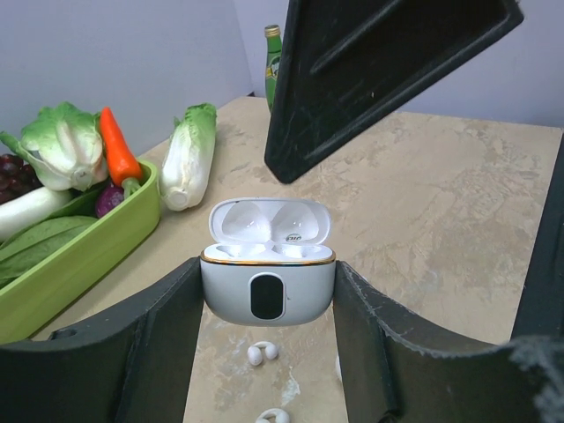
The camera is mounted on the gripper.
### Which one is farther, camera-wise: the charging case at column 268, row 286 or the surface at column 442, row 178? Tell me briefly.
It's the surface at column 442, row 178.

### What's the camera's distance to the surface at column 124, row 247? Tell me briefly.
Close to 45.3 cm.

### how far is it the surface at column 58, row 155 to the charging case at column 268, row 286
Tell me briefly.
About 46.0 cm, straight-line.

